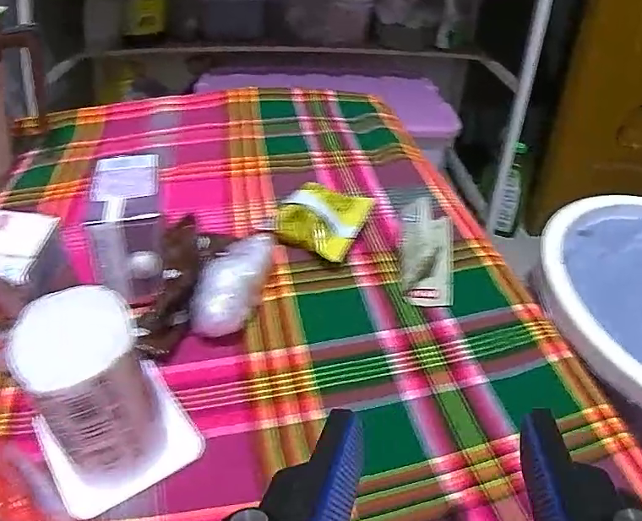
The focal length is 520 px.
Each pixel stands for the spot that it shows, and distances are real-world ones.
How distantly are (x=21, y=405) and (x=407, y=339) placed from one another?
19.0 cm

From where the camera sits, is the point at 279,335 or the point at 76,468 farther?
the point at 279,335

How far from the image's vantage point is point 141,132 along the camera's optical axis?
0.433 metres

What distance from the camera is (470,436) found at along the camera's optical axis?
0.653 feet

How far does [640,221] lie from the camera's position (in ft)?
1.179

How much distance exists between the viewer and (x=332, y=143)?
1.366 ft

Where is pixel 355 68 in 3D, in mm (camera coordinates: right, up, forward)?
(67, 468, 1215)

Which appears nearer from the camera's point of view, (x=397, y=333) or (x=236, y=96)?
(x=397, y=333)

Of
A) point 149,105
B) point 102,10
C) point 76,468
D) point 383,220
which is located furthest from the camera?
point 102,10

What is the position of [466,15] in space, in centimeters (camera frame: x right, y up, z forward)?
(33.9, 63.0, 118.1)

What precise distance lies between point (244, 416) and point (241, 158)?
235 millimetres

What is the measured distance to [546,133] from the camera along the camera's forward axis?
118.1 centimetres

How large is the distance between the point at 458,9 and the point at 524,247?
2.022 feet

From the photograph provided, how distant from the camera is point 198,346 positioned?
0.239 m

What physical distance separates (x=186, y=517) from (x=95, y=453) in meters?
0.040

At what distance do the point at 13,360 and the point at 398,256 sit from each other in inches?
8.41

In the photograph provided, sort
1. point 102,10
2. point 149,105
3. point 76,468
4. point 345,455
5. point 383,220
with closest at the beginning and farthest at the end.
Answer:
point 345,455 < point 76,468 < point 383,220 < point 149,105 < point 102,10

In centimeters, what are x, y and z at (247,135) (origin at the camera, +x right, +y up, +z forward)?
(-6.4, 10.3, 42.5)

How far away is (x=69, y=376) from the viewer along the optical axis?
148mm

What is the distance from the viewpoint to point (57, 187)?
0.358m

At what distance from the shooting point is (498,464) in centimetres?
18.7

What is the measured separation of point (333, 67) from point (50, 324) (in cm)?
115.8

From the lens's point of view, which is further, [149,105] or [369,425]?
[149,105]
